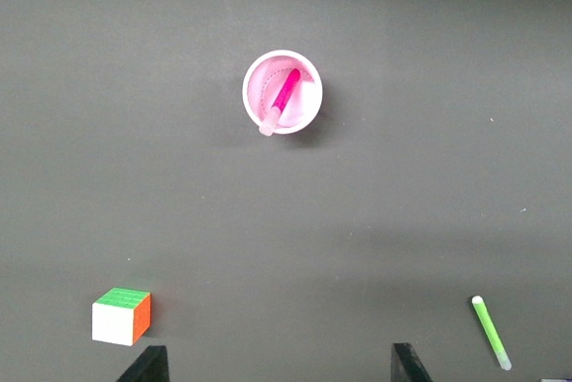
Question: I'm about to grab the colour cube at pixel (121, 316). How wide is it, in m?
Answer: Maybe 0.084 meters.

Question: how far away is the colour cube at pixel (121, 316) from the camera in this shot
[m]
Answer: Maybe 0.554 meters.

